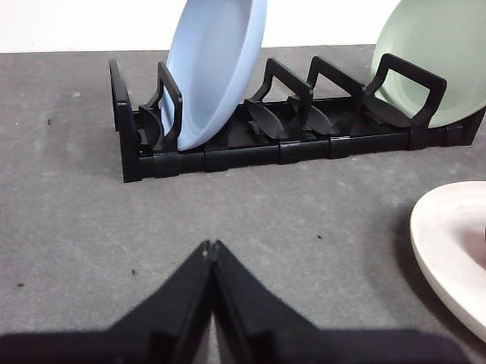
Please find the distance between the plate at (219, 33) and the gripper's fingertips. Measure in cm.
33 cm.
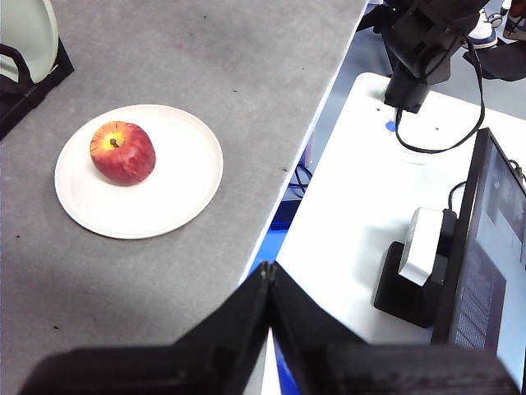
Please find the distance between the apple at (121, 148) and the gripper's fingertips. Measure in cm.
37 cm.
